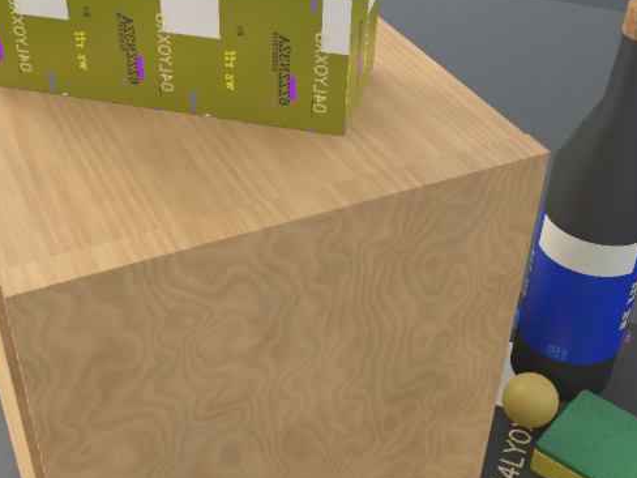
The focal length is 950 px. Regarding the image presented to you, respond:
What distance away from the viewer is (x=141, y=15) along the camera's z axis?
1.175 ft

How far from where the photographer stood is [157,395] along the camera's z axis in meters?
0.345

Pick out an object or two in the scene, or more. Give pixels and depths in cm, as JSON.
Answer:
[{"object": "bottle", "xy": [599, 217], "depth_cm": 62.8}, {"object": "ball", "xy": [530, 400], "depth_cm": 68.5}, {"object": "sponge", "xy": [629, 469], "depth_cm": 64.7}]

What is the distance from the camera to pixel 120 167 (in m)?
0.349

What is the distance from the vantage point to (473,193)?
0.359 m

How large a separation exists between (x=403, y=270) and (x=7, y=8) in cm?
18.7

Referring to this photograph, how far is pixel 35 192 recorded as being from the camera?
0.335 meters

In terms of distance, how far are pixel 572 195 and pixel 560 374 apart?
154mm

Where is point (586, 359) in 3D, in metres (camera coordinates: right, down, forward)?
(0.195, 0.088, 0.704)

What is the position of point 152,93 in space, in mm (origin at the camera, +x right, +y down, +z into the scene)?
(-67, -58, 378)

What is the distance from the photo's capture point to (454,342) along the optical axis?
408 millimetres

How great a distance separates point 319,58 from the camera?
1.154ft

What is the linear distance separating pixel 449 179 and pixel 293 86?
0.226 ft

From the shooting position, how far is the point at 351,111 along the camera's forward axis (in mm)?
377
